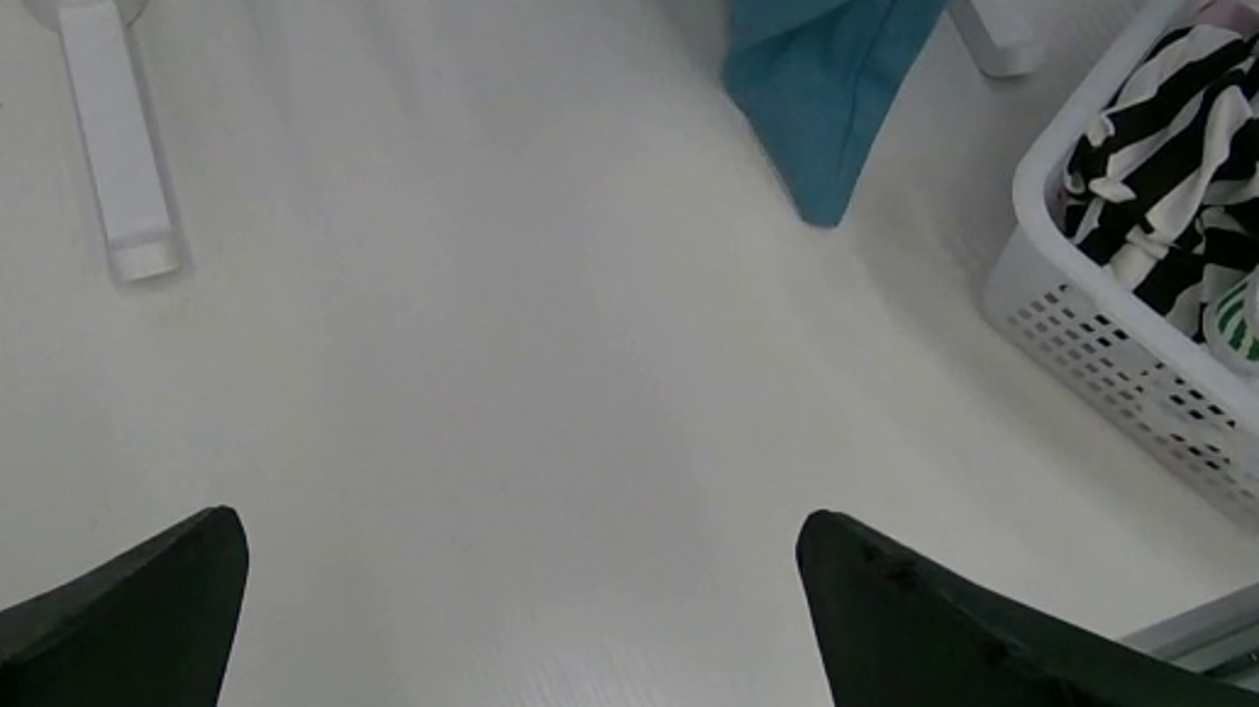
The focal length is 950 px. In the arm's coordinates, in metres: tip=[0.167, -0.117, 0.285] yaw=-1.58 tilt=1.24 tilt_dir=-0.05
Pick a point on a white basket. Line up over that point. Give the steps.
White basket: at (1160, 386)
Going straight down, the gripper lands at: (445, 695)
Gap right in the image ≈ 0.321 m
Gap up in the image ≈ 0.140 m
Image right, in the arm's axes = (cos(yaw), sin(yaw)) = (cos(-1.58), sin(-1.58)) = (-0.009, -1.000)
Image up, in the arm's axes = (-sin(yaw), cos(yaw)) = (1.000, -0.009)
Move = gap right · image right + gap up · image up = 0.321 · (-0.009, -1.000) + 0.140 · (1.000, -0.009) = (0.137, -0.322) m
New position = tip + move = (0.167, -0.117) + (0.137, -0.322) = (0.304, -0.439) m
Length of the move = √(0.137² + (-0.322)²) = 0.350 m
Already lined up (within 0.02 m)? 0.350 ≥ 0.02, so no
